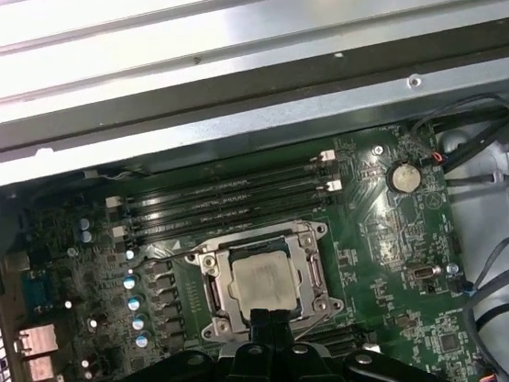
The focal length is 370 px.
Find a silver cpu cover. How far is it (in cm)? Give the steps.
Pixel: (265, 268)
Edge pixels: (205, 294), (322, 270)
Size in the image = √((322 − 205)² + (294 − 270)²) = 119 px
Physical size ≈ 8.3 cm
Distance from the camera = focal length × physical size ÷ size in the image = 370 × 8.3 ÷ 119 = 25.8 cm
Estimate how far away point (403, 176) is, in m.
0.255
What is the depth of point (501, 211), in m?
0.275
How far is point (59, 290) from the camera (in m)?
0.257
